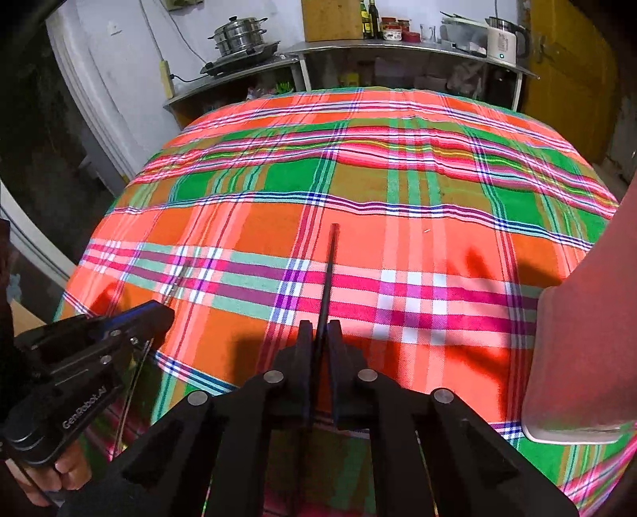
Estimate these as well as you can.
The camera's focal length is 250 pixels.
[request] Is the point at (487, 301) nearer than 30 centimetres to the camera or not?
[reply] yes
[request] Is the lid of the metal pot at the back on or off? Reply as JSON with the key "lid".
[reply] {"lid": "on"}
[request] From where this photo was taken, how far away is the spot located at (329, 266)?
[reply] approximately 14.6 centimetres
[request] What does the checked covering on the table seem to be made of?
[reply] It seems to be made of woven fabric.
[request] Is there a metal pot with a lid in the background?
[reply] Yes, on the left
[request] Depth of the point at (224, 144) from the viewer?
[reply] approximately 26.1 centimetres
